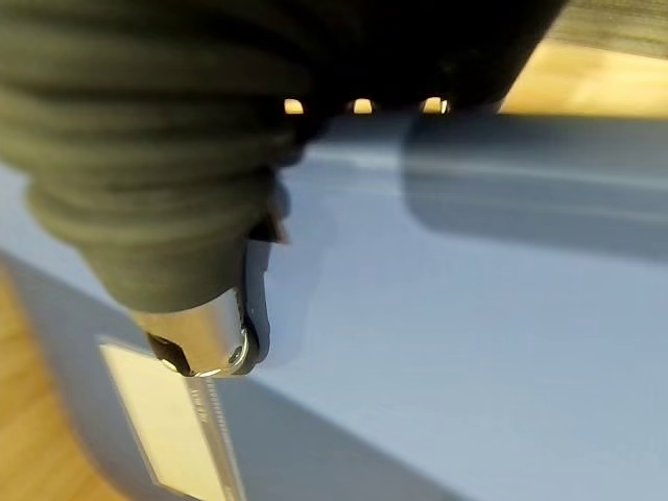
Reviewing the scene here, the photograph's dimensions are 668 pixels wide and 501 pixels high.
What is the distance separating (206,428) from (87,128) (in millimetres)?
142

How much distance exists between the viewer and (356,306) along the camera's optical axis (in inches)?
3.30

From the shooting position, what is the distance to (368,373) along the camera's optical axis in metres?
0.101

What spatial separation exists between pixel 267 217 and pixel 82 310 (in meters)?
0.132

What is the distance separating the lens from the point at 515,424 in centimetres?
9.2

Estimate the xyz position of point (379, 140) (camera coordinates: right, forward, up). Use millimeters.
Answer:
(14, 76, 29)

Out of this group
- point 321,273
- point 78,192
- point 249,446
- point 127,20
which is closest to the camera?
point 127,20

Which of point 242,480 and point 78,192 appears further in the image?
point 242,480

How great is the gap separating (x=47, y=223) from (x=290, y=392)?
90 millimetres

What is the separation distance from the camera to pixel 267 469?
15.2 centimetres

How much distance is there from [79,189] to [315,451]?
0.122 m

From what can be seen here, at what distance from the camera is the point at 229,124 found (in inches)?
2.54

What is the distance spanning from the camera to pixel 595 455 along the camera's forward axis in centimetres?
8.8

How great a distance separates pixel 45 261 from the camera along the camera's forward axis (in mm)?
148

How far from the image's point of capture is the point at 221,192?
0.072 m

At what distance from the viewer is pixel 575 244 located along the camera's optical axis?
0.234ft

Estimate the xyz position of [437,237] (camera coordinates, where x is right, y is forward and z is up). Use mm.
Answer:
(29, 79, 7)

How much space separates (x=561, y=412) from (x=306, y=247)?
80 mm

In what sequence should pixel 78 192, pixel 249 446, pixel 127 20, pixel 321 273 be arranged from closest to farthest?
1. pixel 127 20
2. pixel 78 192
3. pixel 321 273
4. pixel 249 446

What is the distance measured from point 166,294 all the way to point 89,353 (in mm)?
128

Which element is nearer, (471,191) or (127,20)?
(127,20)

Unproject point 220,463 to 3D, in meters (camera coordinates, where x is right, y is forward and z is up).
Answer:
(-0.049, 0.164, -0.099)

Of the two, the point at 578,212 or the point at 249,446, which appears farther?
the point at 249,446
